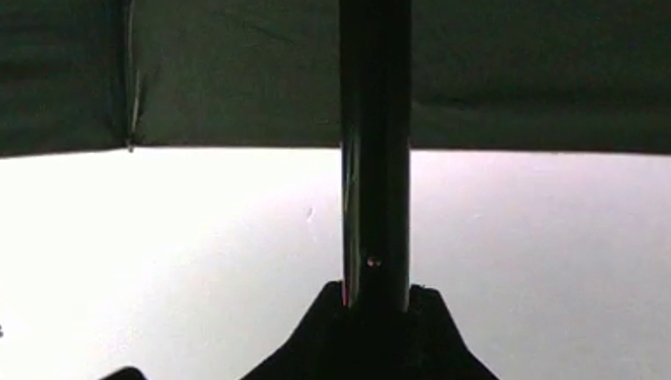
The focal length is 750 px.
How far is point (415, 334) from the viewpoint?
0.111 m

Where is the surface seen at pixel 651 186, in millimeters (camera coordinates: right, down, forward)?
(268, -3, 613)

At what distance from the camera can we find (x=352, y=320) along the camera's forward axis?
0.377 feet

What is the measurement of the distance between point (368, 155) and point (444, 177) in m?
0.526

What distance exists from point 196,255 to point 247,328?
75 millimetres

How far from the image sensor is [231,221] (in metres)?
0.653

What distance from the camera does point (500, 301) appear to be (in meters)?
0.621

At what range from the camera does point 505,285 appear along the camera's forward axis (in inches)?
24.46

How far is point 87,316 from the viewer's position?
662 mm

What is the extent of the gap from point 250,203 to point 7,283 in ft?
0.723

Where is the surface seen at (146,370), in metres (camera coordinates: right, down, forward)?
(-0.157, 0.152, 0.648)

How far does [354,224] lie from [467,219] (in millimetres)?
525

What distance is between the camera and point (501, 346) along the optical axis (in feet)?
2.028

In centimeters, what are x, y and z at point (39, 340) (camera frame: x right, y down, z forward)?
(-24.9, 12.8, 66.4)

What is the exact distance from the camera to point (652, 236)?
0.610 meters

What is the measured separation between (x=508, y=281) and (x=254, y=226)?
221mm

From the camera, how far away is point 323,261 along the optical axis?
64.0 cm
